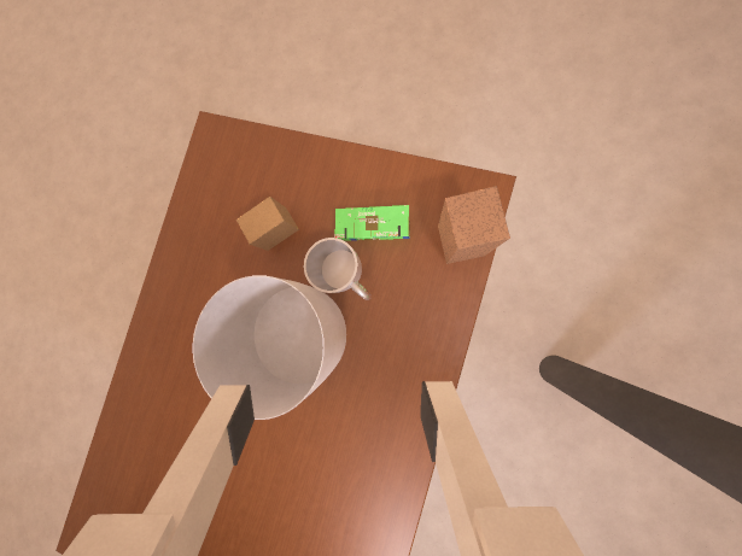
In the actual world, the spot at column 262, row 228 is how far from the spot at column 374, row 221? 16.0cm
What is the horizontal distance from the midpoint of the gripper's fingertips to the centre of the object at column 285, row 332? 14.2cm
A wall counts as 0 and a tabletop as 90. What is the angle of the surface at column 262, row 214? 90°
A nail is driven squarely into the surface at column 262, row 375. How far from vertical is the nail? 85°
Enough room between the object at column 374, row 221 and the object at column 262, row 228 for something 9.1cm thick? Nope
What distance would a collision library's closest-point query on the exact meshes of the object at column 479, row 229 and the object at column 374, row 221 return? 4.1cm
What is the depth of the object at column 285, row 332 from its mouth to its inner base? 13.3cm
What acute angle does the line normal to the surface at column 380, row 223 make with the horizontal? 90°
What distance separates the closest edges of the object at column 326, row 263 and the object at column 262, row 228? 5.6cm
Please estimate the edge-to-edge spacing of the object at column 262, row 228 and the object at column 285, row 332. 6.3cm
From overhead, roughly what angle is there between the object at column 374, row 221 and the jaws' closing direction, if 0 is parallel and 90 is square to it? 1°
